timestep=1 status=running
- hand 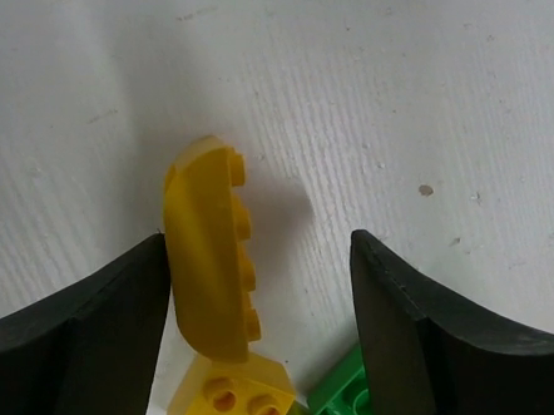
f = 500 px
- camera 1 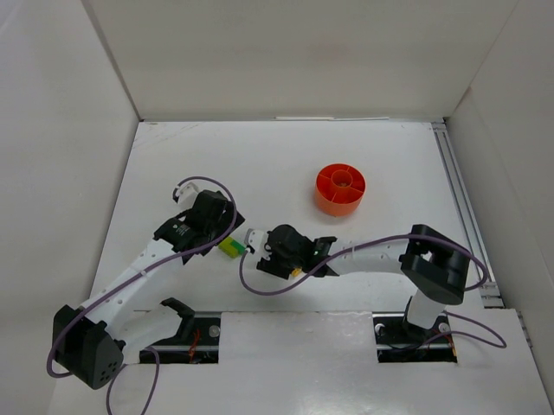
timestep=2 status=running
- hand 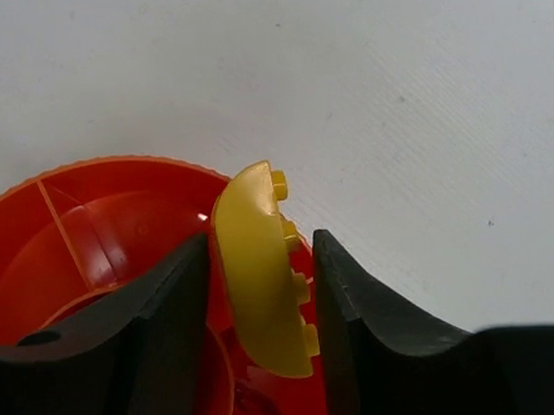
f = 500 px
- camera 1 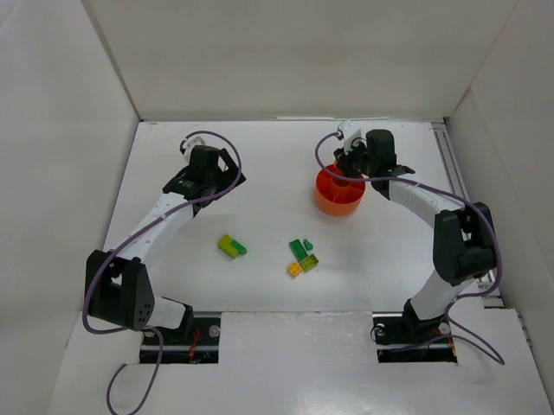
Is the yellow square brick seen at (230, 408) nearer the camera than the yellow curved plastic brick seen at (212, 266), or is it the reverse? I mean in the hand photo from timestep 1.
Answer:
The yellow curved plastic brick.
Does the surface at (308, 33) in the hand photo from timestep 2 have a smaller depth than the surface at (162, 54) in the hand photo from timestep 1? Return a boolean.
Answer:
False
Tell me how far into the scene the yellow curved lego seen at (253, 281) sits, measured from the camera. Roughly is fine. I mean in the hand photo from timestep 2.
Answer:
~14 cm.
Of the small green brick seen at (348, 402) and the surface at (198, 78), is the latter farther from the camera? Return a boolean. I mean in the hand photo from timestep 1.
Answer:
False
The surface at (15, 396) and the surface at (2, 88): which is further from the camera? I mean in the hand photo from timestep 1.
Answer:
The surface at (2, 88).
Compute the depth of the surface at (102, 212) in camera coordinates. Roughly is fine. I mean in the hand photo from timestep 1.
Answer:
~16 cm.
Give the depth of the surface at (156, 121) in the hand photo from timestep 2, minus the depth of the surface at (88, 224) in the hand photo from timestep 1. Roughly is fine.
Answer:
11 cm.
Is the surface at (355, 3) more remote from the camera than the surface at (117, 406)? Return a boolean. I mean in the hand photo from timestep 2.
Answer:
True
